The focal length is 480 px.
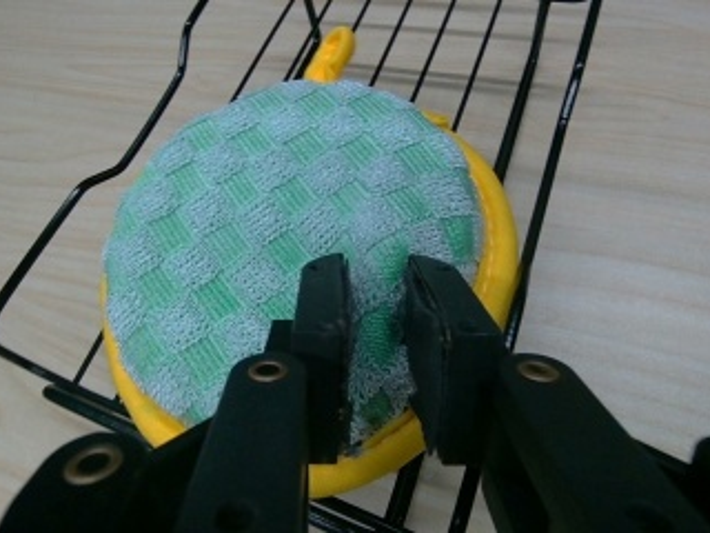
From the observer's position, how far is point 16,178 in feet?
0.82

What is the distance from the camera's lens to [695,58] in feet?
0.66

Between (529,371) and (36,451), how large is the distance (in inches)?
7.55

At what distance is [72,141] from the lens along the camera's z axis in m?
0.25

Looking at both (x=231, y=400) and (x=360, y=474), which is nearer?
(x=231, y=400)

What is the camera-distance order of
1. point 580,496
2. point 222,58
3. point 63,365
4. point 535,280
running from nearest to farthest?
point 580,496
point 535,280
point 63,365
point 222,58

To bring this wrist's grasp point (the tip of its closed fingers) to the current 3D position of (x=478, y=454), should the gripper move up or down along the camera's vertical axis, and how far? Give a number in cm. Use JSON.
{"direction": "down", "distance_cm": 2.3}

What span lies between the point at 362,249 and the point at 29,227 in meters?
0.21

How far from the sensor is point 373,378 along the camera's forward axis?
0.10 meters

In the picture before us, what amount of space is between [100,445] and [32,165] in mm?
252

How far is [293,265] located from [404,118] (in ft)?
0.17

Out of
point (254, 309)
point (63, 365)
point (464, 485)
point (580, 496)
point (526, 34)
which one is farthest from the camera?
point (526, 34)

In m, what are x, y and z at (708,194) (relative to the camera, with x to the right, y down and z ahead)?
(0.126, -0.026, 0.176)

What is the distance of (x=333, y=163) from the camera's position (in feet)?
0.40

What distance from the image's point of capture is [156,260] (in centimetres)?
12.0

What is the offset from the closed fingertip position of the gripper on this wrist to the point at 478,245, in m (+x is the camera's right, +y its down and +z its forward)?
(0.027, -0.012, 0.009)

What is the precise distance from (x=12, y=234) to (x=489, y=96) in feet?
0.78

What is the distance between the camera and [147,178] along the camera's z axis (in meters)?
0.13

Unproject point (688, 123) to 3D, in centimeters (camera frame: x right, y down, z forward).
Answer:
(12.8, -5.5, 19.0)

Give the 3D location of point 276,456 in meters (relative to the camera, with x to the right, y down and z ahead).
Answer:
(-0.009, 0.022, 0.054)

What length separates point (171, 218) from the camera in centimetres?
12.5

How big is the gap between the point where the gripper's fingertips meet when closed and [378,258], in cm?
1.0

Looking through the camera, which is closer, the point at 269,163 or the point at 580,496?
the point at 580,496

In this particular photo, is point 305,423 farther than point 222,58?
No

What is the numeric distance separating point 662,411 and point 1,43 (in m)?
0.41

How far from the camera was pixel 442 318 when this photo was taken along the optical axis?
0.257 feet

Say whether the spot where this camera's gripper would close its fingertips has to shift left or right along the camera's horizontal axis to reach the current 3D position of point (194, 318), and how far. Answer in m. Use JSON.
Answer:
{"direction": "left", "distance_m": 0.041}
